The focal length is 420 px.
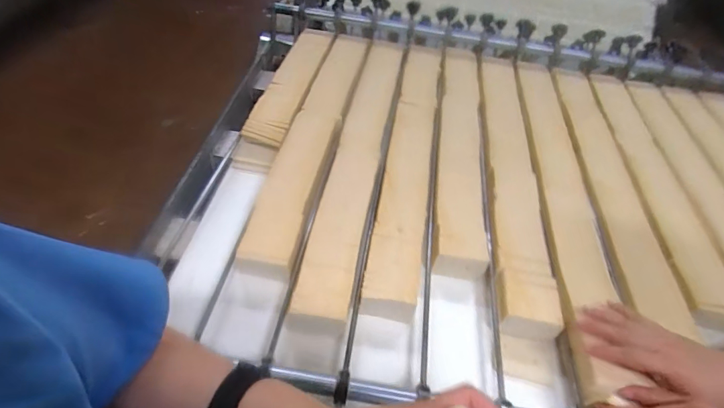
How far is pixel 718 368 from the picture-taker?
0.474 metres

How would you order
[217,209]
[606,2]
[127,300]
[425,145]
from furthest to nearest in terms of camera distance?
[606,2], [425,145], [217,209], [127,300]

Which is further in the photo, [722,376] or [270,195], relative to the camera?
[270,195]

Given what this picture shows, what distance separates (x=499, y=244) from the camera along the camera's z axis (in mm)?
641

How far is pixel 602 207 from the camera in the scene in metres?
0.725

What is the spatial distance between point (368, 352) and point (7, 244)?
43.3 cm

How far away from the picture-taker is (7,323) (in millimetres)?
190

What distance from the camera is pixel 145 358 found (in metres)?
0.340

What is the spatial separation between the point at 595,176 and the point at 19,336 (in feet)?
2.708

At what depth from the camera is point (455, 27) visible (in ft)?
3.599

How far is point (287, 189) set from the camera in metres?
0.704

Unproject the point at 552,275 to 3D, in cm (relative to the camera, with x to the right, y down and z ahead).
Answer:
(27.9, 10.5, 61.6)

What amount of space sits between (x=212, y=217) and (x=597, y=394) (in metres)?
0.586

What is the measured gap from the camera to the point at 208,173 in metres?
0.782

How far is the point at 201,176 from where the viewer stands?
772mm

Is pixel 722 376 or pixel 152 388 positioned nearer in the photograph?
pixel 152 388

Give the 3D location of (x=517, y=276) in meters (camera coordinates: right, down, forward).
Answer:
(0.224, 0.104, 0.604)

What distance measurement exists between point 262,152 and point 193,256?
9.21 inches

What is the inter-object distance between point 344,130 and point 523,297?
0.420 metres

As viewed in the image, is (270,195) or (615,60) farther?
(615,60)

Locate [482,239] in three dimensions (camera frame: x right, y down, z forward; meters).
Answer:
(0.185, 0.055, 0.647)

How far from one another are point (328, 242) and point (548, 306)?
0.318m

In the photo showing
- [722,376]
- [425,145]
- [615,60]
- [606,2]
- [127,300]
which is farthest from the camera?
[606,2]
